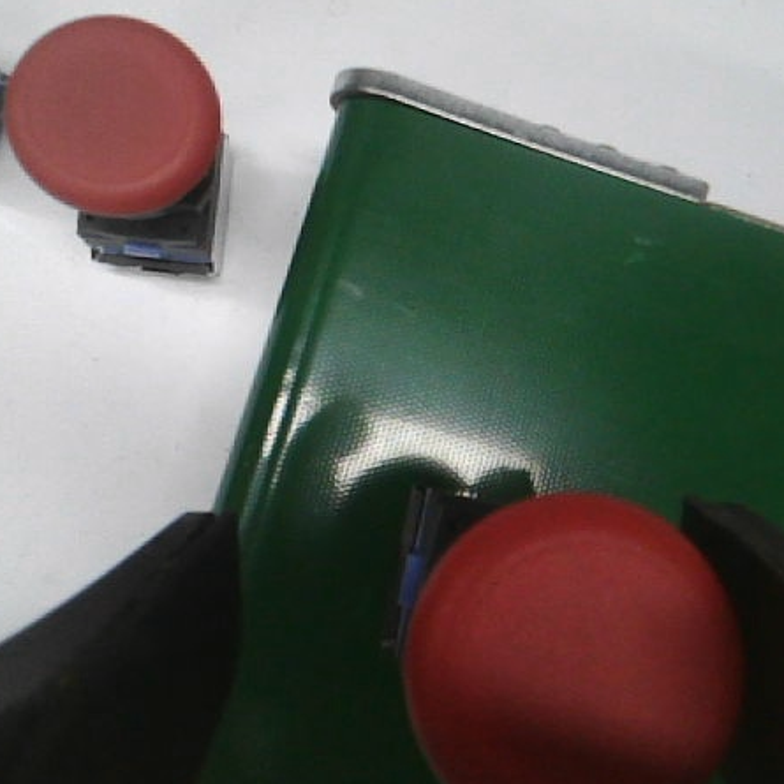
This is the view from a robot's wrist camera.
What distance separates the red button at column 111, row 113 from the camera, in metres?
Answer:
0.161 metres.
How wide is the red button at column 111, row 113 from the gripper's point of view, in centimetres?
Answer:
3.8 centimetres.
